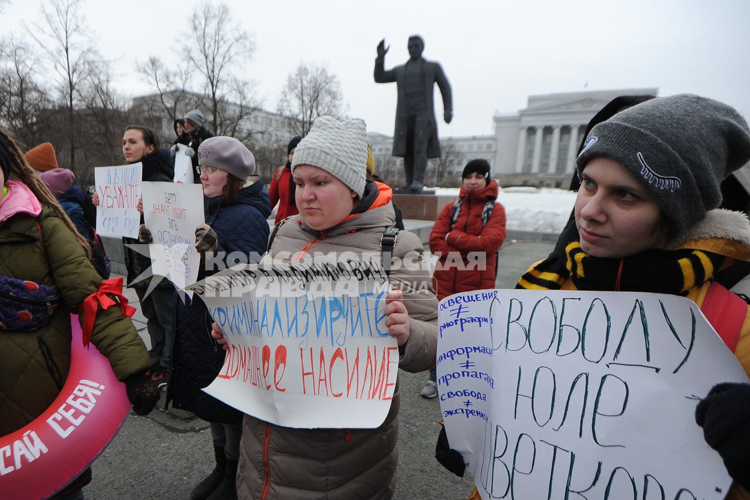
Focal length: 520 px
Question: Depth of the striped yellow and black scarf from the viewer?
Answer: 2.9 feet

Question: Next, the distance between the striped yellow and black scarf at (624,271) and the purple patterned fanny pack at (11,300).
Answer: 4.3 feet

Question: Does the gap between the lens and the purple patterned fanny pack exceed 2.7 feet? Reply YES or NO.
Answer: YES

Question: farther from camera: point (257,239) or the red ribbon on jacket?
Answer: Point (257,239)

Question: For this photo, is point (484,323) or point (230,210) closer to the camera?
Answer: Point (484,323)

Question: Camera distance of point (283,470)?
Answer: 4.1 feet

